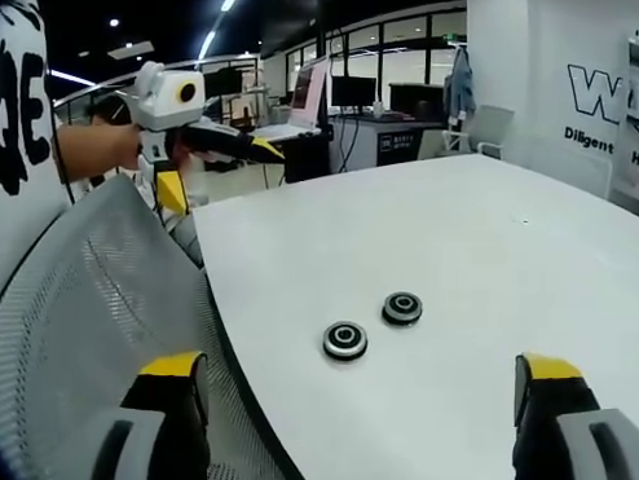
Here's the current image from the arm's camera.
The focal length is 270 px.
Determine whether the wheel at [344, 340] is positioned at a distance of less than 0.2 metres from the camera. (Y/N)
N
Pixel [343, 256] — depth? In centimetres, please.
40.7 centimetres
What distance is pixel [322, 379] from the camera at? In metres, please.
0.231 metres
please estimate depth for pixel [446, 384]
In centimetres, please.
20.7 centimetres
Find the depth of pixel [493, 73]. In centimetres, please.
180.2 centimetres
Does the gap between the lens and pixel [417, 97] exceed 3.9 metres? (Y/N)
N
